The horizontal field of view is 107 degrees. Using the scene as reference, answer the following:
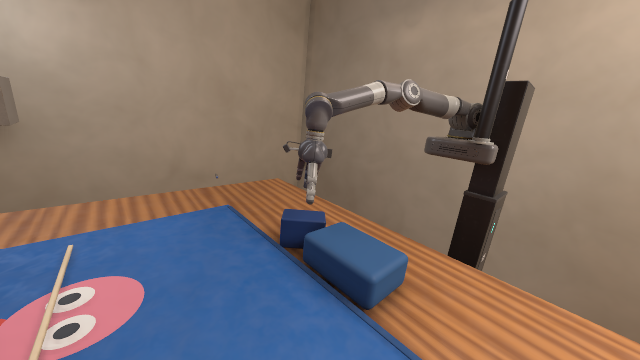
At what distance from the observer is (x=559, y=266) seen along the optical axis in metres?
1.408

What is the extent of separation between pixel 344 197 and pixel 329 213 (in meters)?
1.510

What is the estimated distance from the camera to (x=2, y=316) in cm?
46.2

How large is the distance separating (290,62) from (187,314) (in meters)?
2.709

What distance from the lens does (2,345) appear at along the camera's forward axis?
0.410 m

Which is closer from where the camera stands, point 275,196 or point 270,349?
point 270,349

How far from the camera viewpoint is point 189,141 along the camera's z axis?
2.190 meters

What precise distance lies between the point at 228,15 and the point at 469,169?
94.78 inches

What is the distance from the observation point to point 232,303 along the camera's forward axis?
54.5cm

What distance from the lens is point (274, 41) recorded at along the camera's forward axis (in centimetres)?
249.0

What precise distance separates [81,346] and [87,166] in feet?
6.312

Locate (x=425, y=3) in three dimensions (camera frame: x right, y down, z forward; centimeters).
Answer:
(79.6, -133.1, 178.5)

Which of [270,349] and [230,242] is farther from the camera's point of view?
[230,242]

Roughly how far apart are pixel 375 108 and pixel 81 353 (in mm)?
2238

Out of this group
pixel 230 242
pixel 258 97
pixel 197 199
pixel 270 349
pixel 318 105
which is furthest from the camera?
pixel 258 97

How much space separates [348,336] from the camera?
49.2 cm

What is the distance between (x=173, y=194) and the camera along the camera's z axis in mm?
1165

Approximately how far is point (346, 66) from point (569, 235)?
2.139 m

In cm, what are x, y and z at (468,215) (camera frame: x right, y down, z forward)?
(65.9, 15.8, 105.0)

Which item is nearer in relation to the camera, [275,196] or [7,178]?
[275,196]

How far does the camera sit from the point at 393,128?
2092 mm

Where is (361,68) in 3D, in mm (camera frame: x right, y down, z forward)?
(397, -1067, 2264)

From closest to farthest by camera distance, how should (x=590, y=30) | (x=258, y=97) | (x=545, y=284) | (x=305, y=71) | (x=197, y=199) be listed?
(x=197, y=199)
(x=590, y=30)
(x=545, y=284)
(x=258, y=97)
(x=305, y=71)
